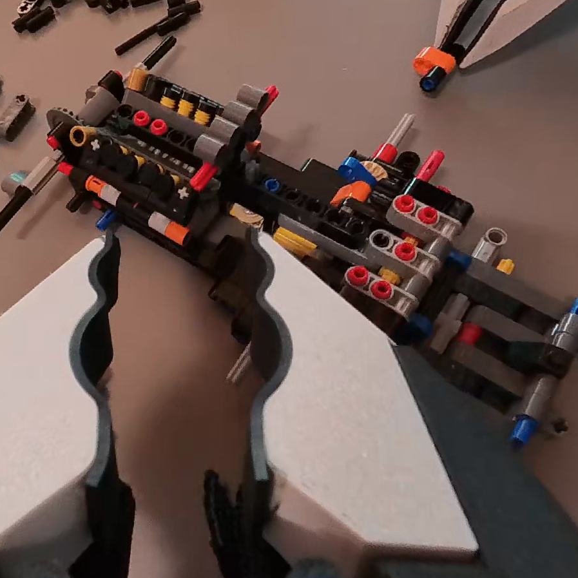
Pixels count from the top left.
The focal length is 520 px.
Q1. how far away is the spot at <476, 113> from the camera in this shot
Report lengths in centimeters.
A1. 24.2 centimeters.

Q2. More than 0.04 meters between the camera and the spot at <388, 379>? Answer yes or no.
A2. Yes.

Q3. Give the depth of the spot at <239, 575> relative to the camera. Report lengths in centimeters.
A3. 16.4 centimeters.

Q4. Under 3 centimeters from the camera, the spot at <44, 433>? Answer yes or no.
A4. No.

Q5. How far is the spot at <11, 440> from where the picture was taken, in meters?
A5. 0.068 meters.

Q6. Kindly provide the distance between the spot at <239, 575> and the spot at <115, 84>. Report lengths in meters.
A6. 0.189 meters.

